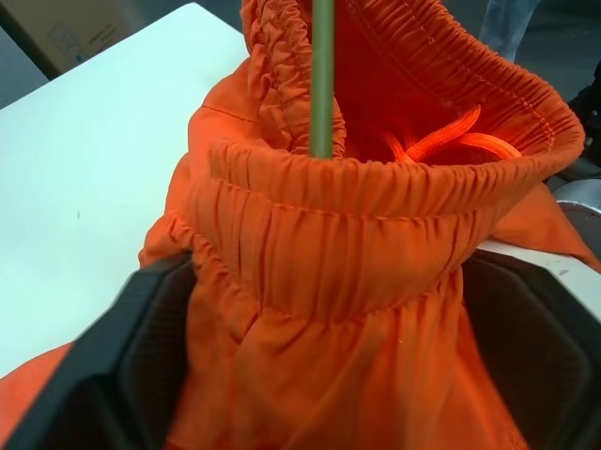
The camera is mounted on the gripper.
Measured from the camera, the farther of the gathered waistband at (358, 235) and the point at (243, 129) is the point at (243, 129).
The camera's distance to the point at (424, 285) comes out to 0.07 metres.
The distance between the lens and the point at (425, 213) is 0.06 metres.
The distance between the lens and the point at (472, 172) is 0.06 metres.
